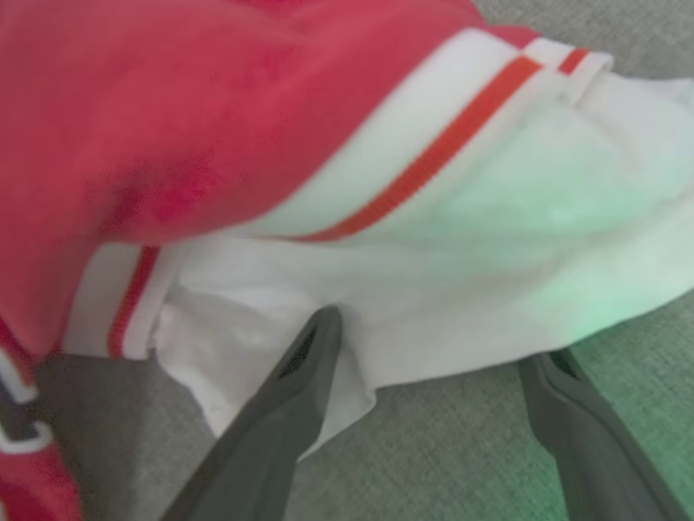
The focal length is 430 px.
**Note to self: check how much farther pixel [91, 467] is from the camera than the white sleeve at [556, 220].**
3.7 centimeters

**Range to pixel [20, 491]?**
9.1 centimeters

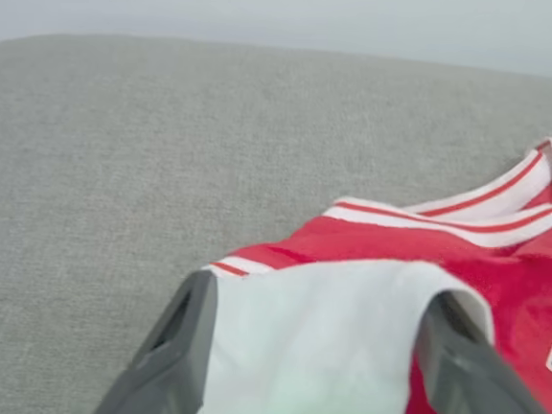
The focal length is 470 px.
**Range to pixel [108, 97]?**
34.4 centimeters

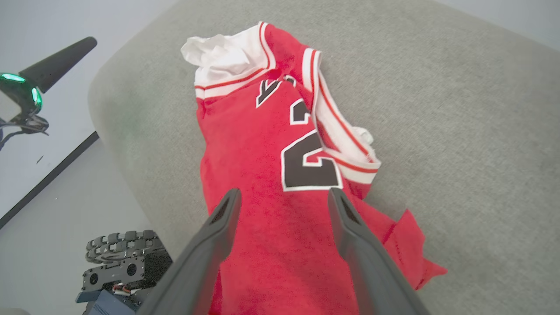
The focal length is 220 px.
**Range to the garment at [263, 175]?**
17.9 centimeters

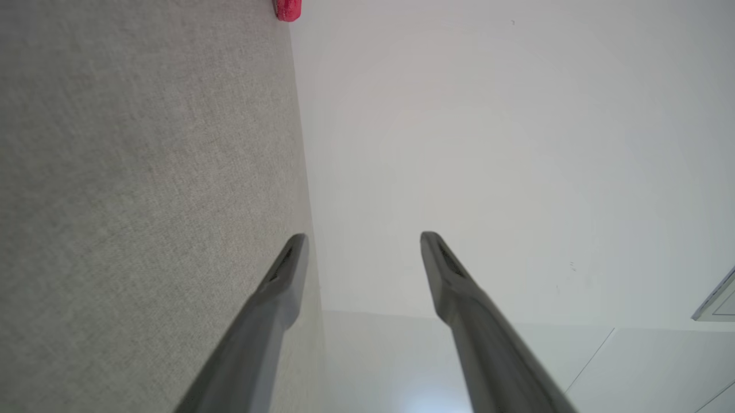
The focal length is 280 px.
**Range to pixel [393, 113]?**
44.3 centimeters

